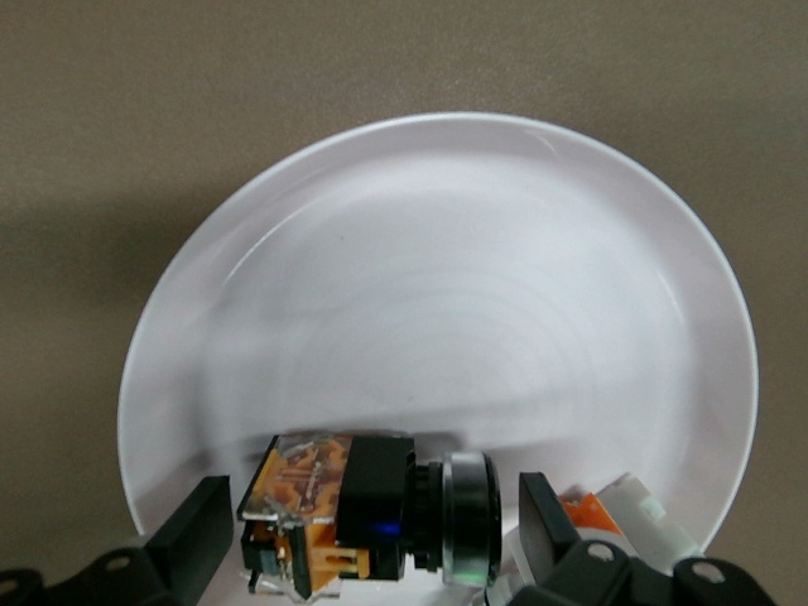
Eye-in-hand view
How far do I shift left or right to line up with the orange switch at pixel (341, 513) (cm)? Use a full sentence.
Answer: In the left-right direction, the orange switch at pixel (341, 513) is displaced from the claw by 0.6 centimetres left.
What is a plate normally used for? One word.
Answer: Eating
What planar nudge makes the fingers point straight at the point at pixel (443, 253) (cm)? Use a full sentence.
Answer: The gripper is lined up with the point at pixel (443, 253) once it moves 2.1 centimetres right and 7.7 centimetres up.
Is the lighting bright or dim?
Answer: The lighting is fairly dim, with soft shadows.
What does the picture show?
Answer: A black, orange and clear electrical-looking part sits between dark gripper fingers over a round white plate on a brown surface, with a white and orange item partly visible at the right.
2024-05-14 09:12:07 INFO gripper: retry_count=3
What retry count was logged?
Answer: The logged retry count was 3.
